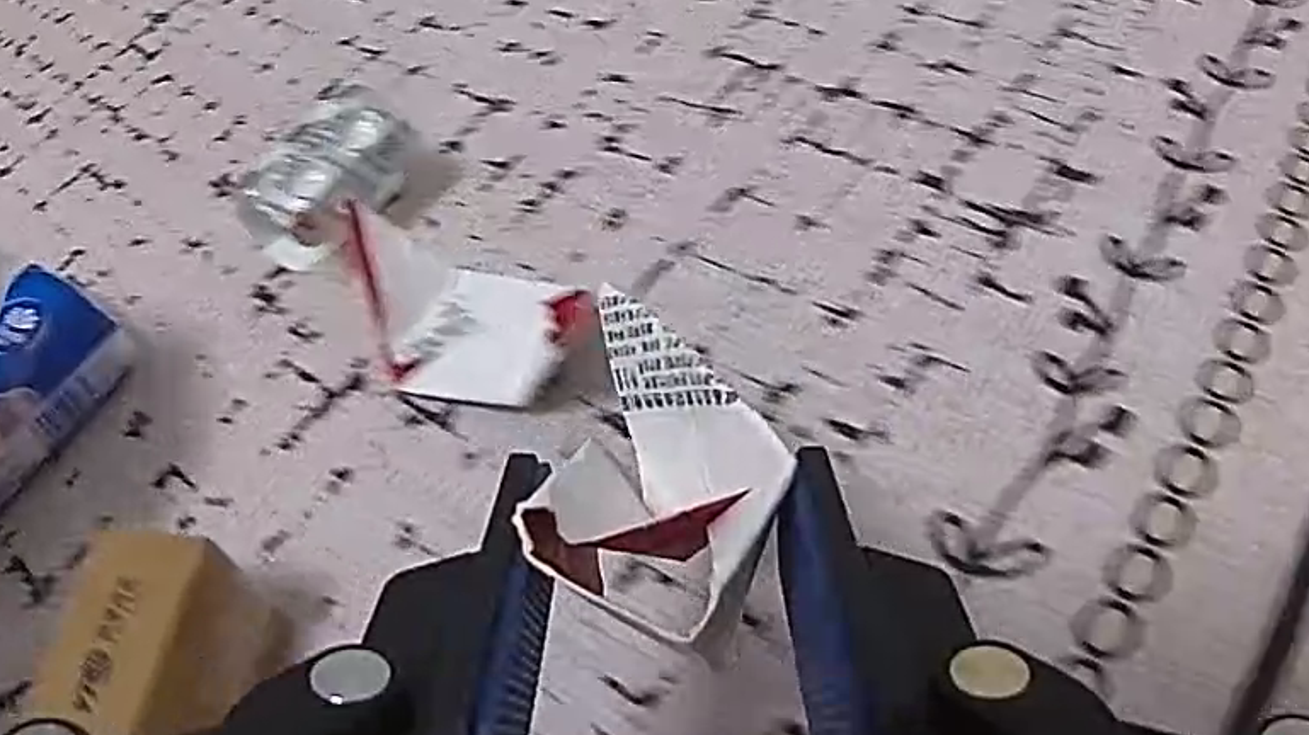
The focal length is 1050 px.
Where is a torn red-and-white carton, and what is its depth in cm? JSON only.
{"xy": [465, 337], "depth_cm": 21.7}
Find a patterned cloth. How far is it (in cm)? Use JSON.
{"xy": [1061, 123], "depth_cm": 24.5}
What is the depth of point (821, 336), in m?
0.211
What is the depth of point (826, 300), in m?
0.217
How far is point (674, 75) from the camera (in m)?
0.287
